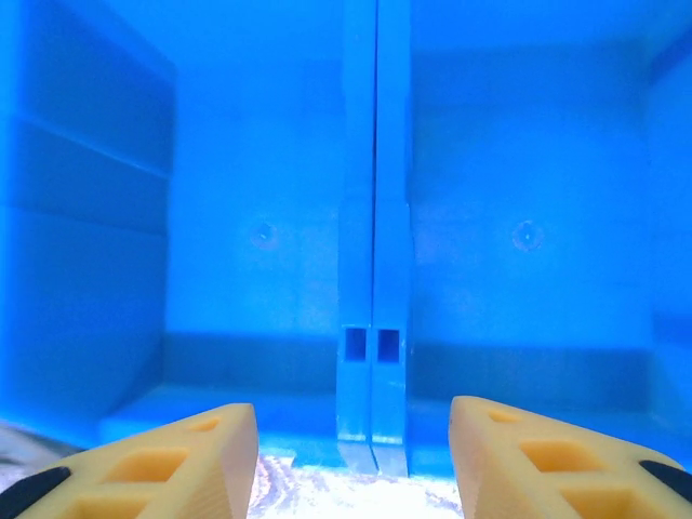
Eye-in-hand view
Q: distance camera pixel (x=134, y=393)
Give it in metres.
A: 0.23 metres.
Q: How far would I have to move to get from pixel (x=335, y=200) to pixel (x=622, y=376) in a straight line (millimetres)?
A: 184 millimetres.
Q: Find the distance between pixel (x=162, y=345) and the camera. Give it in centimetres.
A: 26 centimetres.
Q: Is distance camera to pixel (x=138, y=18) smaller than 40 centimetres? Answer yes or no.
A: Yes.
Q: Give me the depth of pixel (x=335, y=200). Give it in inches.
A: 10 inches.
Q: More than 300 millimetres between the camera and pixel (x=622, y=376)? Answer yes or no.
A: No.
